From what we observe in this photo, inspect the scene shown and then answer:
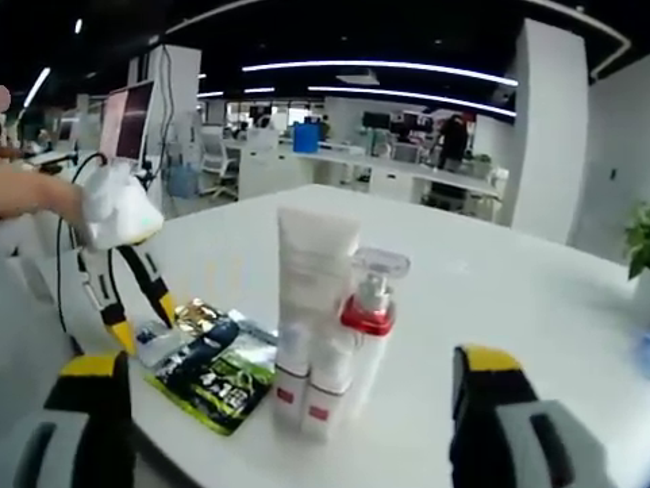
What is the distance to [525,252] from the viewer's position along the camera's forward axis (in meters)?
0.737

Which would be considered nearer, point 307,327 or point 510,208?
point 307,327

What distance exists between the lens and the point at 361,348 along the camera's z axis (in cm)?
18.3

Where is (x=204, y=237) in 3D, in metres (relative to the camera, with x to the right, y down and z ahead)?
(-0.267, -0.013, 0.594)

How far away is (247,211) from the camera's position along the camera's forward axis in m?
0.809

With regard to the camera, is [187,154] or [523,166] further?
[187,154]

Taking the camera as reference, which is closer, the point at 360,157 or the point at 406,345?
the point at 406,345

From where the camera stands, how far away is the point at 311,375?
0.182 meters

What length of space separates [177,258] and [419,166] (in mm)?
3044

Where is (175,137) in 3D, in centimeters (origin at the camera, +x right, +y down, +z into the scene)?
(-206.7, -148.4, 335.6)

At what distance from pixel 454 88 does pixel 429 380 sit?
18.367ft

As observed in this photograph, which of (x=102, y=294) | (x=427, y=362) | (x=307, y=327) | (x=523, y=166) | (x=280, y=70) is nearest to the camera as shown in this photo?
(x=307, y=327)

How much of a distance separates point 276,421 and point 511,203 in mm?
2848

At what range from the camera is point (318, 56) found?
418.7cm

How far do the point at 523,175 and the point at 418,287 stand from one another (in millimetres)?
2387

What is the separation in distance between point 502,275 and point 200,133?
12.220ft

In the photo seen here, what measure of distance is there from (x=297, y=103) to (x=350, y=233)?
538.4 centimetres

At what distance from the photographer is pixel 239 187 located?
3150mm

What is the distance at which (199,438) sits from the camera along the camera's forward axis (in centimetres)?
18.6

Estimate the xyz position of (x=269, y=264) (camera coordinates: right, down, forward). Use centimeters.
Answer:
(-10.2, 3.8, 52.0)

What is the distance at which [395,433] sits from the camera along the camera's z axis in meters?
0.220

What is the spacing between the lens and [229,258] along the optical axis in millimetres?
516

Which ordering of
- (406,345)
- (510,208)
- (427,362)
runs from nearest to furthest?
(427,362), (406,345), (510,208)
